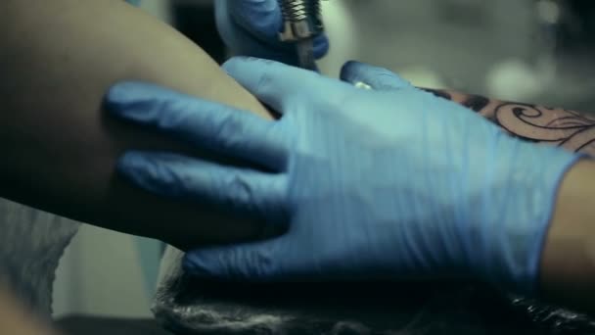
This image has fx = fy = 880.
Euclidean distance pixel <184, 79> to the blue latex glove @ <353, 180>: 9.8 cm
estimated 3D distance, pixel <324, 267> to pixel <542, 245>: 10.2 cm
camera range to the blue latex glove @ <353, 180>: 42.3 cm
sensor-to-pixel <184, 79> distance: 43.9 cm
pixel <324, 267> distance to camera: 42.5 cm
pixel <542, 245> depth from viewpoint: 39.4 cm
